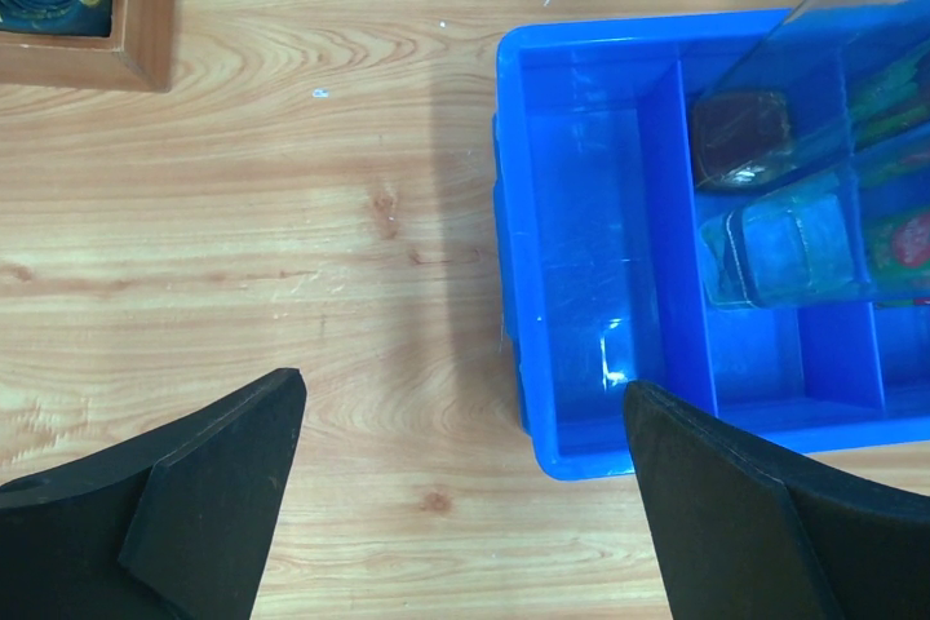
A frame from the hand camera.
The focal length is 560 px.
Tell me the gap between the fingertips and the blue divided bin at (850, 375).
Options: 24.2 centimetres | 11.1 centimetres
24.2 centimetres
